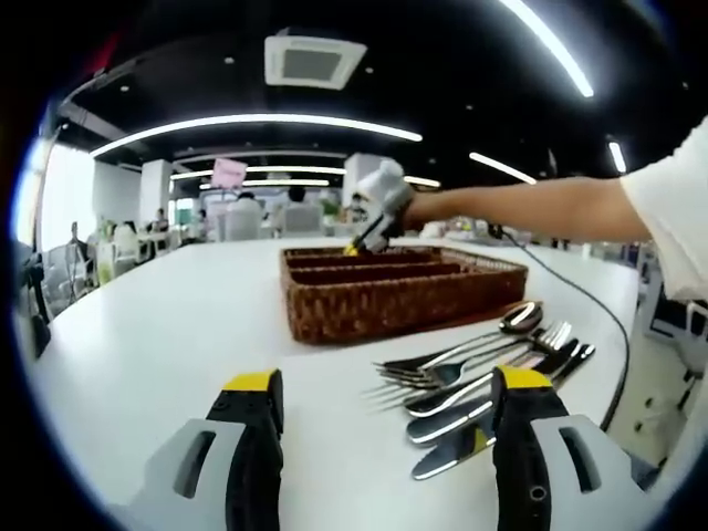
**Question:** how far is it the point at [279, 172] to the point at [522, 351]
Measure in meters. Reply in plain English.
**Answer:** Best guess: 5.09m.

**Question:** What depth does the camera see the point at [279, 172] at? Measure in meters. Reply in plain English.
**Answer:** Roughly 4.25m.

**Question:** Looking at this photo, what's the depth of the point at [522, 351]? Measure in meters. Reply in plain English.
**Answer:** I'd say 0.18m.

**Question:** I need the actual distance from the point at [300, 214] to the point at [216, 220], not the on-screen one. Measure in meters. Reply in plain English.
**Answer:** roughly 0.93m

**Question:** what depth is the point at [529, 168] at
Measure in meters. Reply in plain English.
**Answer:** 3.65m.

